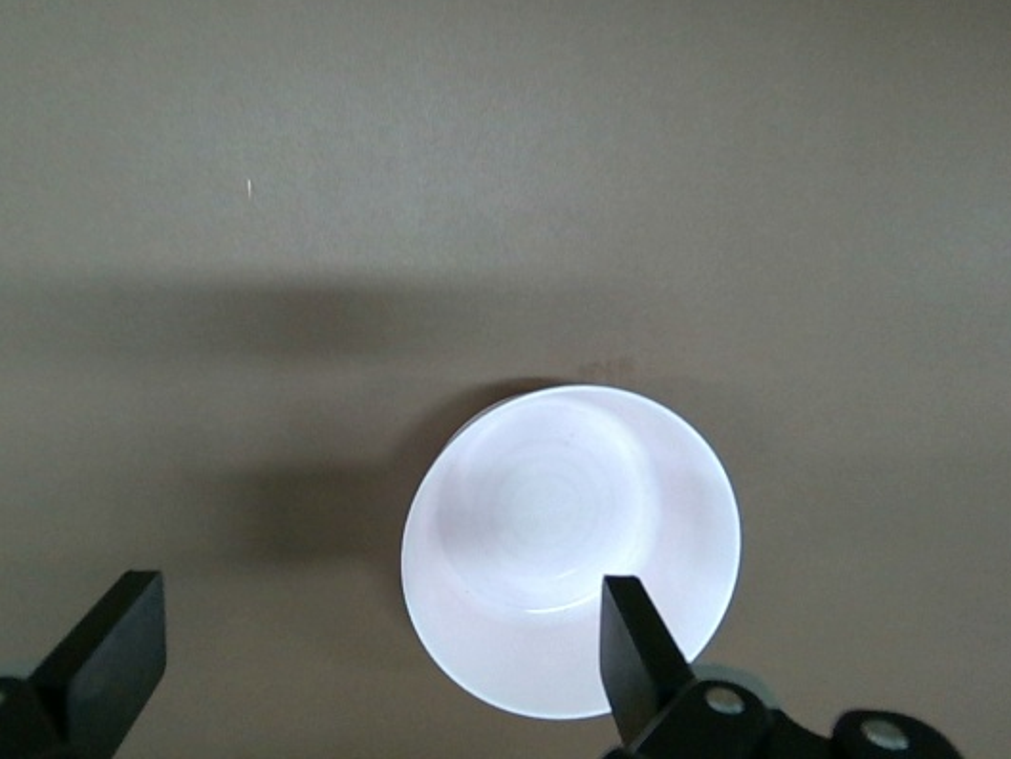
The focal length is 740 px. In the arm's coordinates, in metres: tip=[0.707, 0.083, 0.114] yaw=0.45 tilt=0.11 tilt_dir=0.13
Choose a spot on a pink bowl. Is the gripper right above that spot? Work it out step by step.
Pink bowl: pixel (570, 551)
Going straight down, the gripper lands at: (373, 432)
Offset right in the picture ≈ 0.079 m
Offset up in the picture ≈ -0.053 m
Picture right, in the arm's axes = (cos(yaw), sin(yaw)) = (cos(0.45), sin(0.45)) = (0.900, 0.435)
Picture up, in the arm's axes = (-sin(yaw), cos(yaw)) = (-0.435, 0.900)
Move = offset right × picture right + offset up × picture up = 0.079 × (0.900, 0.435) + (-0.053) × (-0.435, 0.900) = (0.094, -0.013) m
Goal = tip + move = (0.707, 0.083) + (0.094, -0.013) = (0.801, 0.070) m
Distance to move = √(0.094² + (-0.013)²) = 0.095 m
Lined up (within 0.02 m)? 0.095 ≥ 0.02, so no
